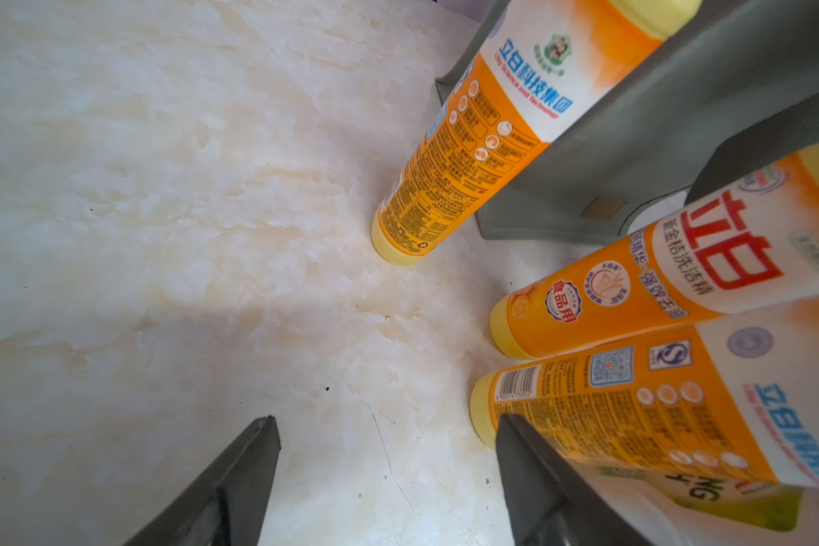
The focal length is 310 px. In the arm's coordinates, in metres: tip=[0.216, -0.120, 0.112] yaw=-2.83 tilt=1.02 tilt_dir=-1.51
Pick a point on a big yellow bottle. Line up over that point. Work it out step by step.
Big yellow bottle: at (565, 48)
Where the gripper would land: (320, 438)
Offset right in the image ~ 0.041 m
Offset up in the image ~ 0.112 m
Image right, in the arm's axes = (cos(yaw), sin(yaw)) = (cos(-2.83), sin(-2.83)) = (-0.952, -0.307)
Image up, in the arm's axes = (-sin(yaw), cos(yaw)) = (0.307, -0.952)
Move = offset right * image right + offset up * image up = 0.041 * (-0.952, -0.307) + 0.112 * (0.307, -0.952) = (-0.005, -0.119) m
New position = tip + move = (0.216, -0.120) + (-0.005, -0.119) = (0.211, -0.239) m
Distance to move = sqrt((-0.005)**2 + (-0.119)**2) = 0.119 m
Lined up to begin with (within 0.02 m)? 0.119 >= 0.02, so no
